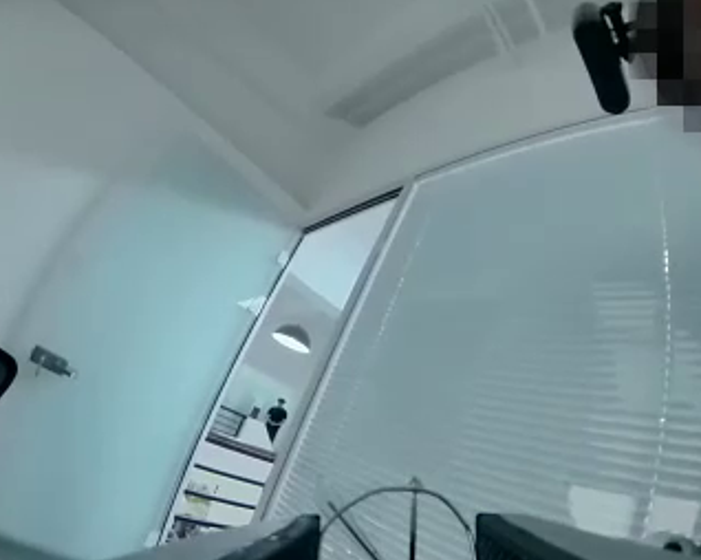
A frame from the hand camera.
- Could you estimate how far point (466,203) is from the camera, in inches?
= 44.2
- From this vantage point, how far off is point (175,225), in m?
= 1.902
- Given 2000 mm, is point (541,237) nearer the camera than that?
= Yes
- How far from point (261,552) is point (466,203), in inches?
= 46.7
